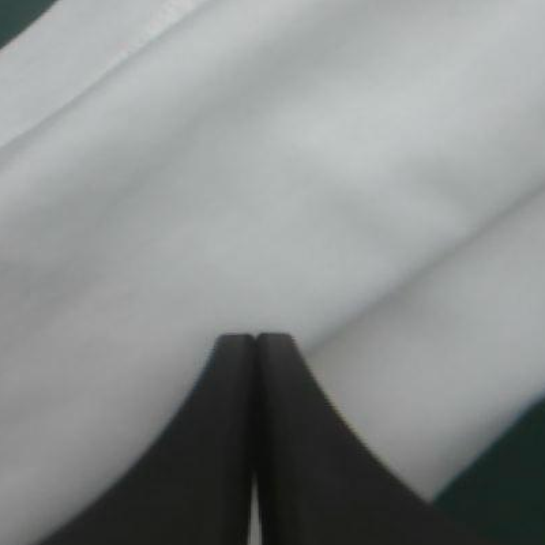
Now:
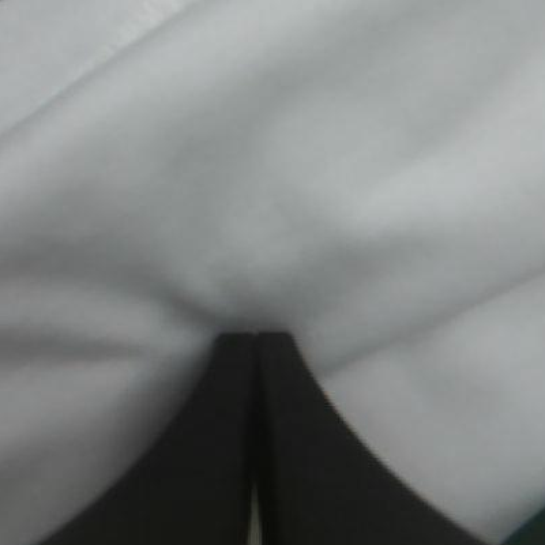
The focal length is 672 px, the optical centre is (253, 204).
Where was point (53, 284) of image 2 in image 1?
[97, 235]
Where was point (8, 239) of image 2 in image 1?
[64, 198]
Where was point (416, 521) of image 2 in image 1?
on the gripper
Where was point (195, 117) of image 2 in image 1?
[207, 104]
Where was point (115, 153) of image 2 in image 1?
[145, 131]
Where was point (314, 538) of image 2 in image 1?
on the gripper
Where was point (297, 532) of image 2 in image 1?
on the gripper
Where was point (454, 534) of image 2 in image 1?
on the gripper
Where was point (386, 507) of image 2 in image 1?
on the gripper
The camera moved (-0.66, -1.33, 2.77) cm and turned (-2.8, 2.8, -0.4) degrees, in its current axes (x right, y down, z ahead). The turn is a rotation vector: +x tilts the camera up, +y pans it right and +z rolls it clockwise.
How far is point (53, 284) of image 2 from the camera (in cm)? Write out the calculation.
In image 1: (97, 235)
Lens distortion: small
Corrected for the turn = (97, 235) rotated by (2.8, -2.8, 0.4) degrees = (62, 201)
Parallax in y = 201 - 284 = -83 px
Pixels from centre = 201 - 204 = -3 px
Depth = (focal length · move down - pixels from centre · move ahead) / parallax = (672 · (-1.33) - (-3) · 2.77) / (-83) = (-893.76 - (-8.31)) / (-83) = -885.45 / (-83) = 10.7 cm
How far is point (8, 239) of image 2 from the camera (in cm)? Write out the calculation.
In image 1: (64, 198)
Lens distortion: small
Corrected for the turn = (64, 198) rotated by (2.8, -2.8, 0.4) degrees = (28, 163)
Parallax in y = 163 - 239 = -76 px
Pixels from centre = 163 - 204 = -41 px
Depth = (focal length · move down - pixels from centre · move ahead) / parallax = (672 · (-1.33) - (-41) · 2.77) / (-76) = (-893.76 - (-113.57)) / (-76) = -780.19 / (-76) = 10.3 cm
